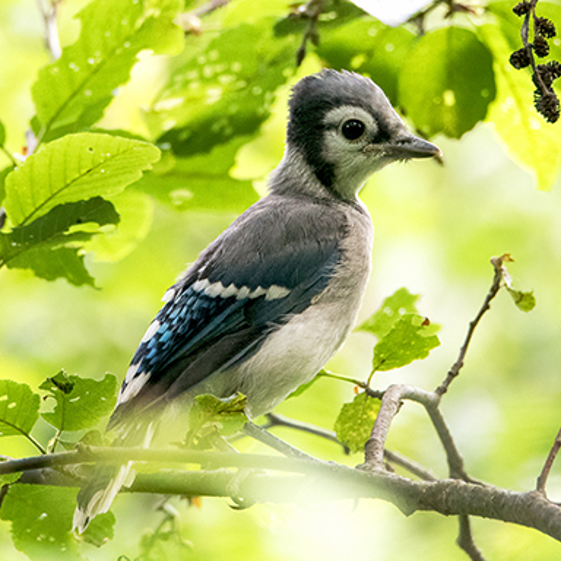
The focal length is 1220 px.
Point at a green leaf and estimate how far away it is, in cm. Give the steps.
Position in the image: (75, 173)
Edge pixels: (5, 197), (155, 146)
Span in pixels = sqrt((155 - 5)^2 + (197 - 146)^2) = 158 px
Physical span ≈ 5.6 cm
Depth = focal length * physical span / span in pixels = 1220 * 5.6 / 158 = 43.2 cm
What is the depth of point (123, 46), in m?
0.478
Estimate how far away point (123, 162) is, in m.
0.430
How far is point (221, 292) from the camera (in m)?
0.562
